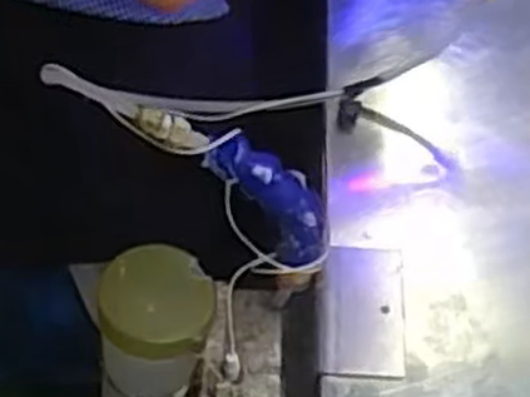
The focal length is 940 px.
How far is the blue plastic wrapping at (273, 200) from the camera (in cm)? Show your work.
Endpoints: (226, 135), (320, 260)
Real size ≈ 8.5 cm
Size in the image = √((320 − 226)² + (260 − 135)²) = 156 px
Distance from the camera = focal length × real size / size in the image = 940 × 8.5 / 156 = 51.2 cm
